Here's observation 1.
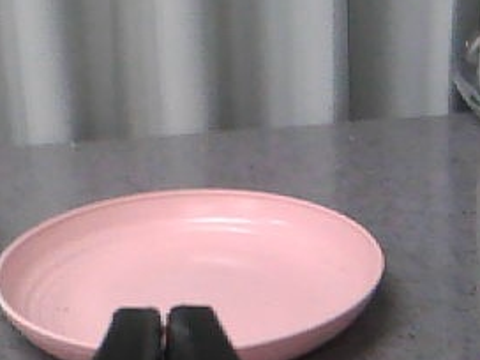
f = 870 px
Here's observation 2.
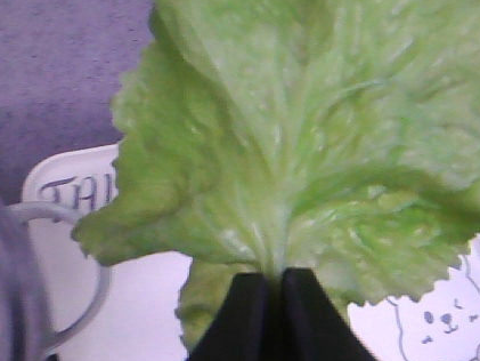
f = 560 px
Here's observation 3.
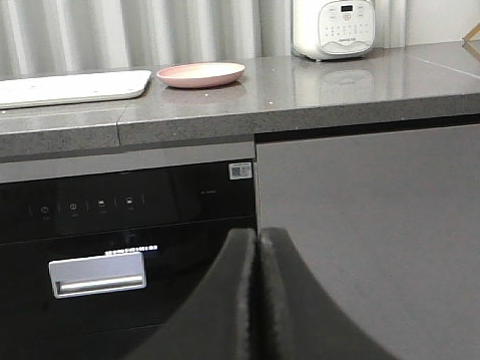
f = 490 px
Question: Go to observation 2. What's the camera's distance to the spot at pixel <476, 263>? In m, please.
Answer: 0.517 m

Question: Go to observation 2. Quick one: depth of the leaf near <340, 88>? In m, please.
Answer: 0.129 m

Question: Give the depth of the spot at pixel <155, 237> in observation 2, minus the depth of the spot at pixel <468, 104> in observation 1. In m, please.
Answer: -0.692 m

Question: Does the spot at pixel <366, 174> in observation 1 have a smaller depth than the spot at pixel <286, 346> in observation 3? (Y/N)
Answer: N

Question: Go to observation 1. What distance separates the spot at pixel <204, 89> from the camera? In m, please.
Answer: 0.790 m

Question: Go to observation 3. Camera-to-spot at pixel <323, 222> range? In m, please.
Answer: 0.942 m

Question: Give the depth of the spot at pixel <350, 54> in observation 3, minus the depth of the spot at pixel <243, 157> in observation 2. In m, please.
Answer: 1.127 m

